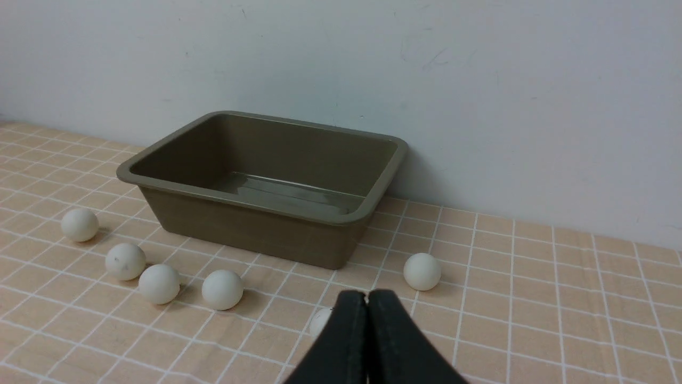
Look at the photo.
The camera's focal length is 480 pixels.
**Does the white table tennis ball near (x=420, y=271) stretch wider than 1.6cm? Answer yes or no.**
Yes.

